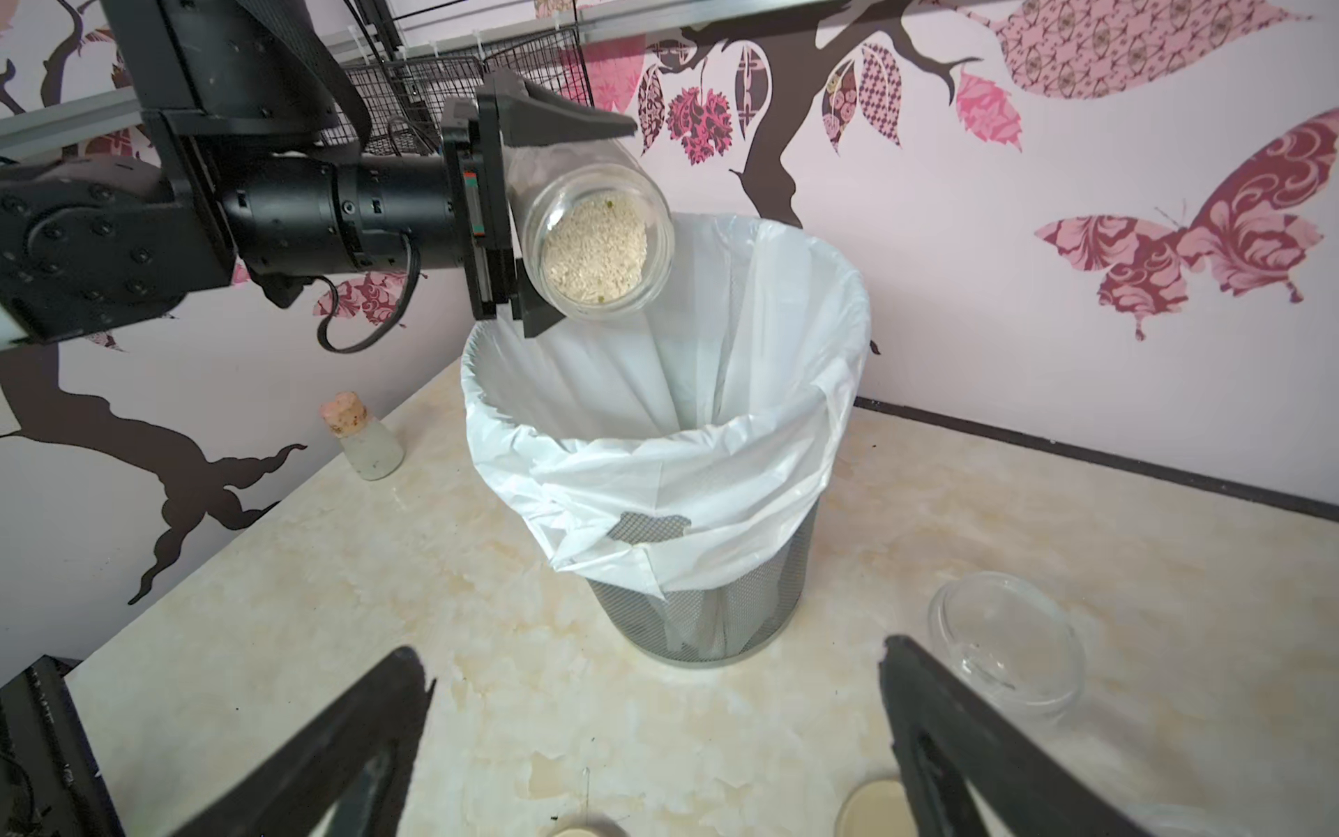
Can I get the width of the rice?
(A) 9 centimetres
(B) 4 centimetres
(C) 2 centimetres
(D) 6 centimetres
(D) 6 centimetres
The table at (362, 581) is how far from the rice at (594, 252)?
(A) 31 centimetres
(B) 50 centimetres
(B) 50 centimetres
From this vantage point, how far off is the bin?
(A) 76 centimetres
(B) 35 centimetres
(B) 35 centimetres
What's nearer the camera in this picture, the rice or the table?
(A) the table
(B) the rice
(B) the rice
